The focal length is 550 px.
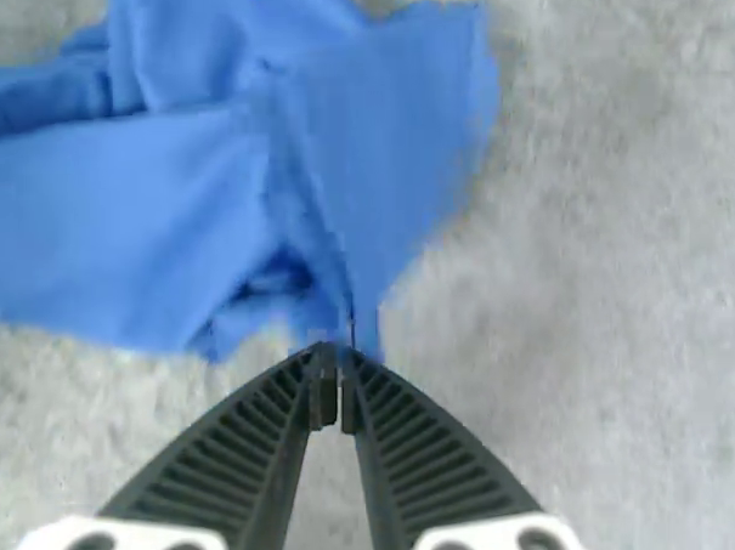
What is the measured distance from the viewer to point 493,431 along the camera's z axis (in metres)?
0.276

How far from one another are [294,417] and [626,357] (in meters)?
0.218

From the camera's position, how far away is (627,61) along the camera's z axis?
24.2cm

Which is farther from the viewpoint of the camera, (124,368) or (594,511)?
(594,511)

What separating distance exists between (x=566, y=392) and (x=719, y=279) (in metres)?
0.093

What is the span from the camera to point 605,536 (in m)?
0.293

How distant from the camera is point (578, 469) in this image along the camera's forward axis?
0.284m

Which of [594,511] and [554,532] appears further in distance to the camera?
[594,511]

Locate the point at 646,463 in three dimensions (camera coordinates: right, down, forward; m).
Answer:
(0.146, 0.099, 0.286)

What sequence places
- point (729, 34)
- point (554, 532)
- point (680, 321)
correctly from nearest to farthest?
point (554, 532), point (729, 34), point (680, 321)

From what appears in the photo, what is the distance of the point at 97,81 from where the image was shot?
0.206m

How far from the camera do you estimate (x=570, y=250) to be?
0.258m

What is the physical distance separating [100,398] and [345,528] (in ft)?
0.446

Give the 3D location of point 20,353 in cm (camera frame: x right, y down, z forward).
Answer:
(-15.7, 3.6, 25.2)

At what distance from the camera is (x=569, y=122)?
0.806ft

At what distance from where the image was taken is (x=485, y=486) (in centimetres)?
8.9

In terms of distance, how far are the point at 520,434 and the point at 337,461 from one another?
0.093 meters
